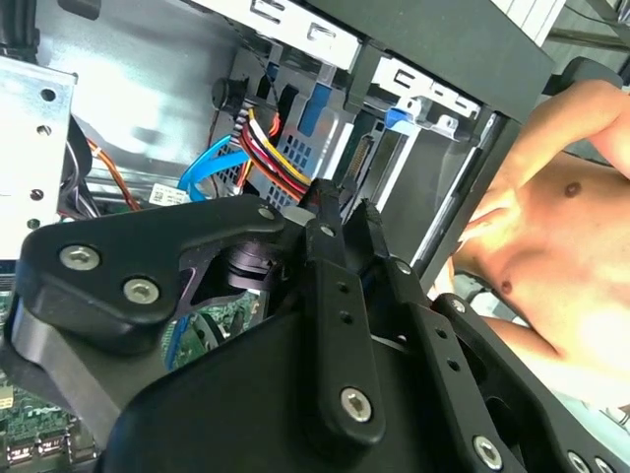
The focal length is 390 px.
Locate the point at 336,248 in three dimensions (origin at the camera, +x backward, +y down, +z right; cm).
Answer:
(-11.3, 0.4, 0.7)

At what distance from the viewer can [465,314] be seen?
0.372 feet

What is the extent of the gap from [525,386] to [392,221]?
18.7cm

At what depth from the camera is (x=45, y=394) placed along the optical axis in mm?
76

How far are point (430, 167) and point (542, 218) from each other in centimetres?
58.0

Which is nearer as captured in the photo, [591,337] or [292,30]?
[292,30]

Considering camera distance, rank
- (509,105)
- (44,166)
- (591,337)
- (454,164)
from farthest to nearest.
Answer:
(591,337)
(454,164)
(509,105)
(44,166)

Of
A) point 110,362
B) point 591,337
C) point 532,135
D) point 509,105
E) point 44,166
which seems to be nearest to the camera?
point 110,362

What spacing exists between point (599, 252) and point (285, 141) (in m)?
0.65

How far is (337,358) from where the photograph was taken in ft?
0.23

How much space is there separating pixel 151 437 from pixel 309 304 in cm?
4.2

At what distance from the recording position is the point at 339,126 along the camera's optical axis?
0.19 m

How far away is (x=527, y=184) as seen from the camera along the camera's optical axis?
75.3 cm

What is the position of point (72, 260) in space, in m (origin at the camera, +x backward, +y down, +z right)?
(-0.068, 0.005, -0.042)

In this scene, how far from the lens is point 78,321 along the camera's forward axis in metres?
0.06

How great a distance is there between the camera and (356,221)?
15.2 cm

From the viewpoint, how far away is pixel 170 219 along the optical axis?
90mm

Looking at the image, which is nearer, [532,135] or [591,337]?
[532,135]

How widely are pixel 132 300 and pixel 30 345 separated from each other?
0.073 ft

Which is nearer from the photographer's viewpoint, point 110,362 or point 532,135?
point 110,362

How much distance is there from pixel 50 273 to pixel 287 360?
0.04 meters

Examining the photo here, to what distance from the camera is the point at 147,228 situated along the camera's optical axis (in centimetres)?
8.4

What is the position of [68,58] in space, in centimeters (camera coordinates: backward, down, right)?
(-23.2, -10.6, -14.7)
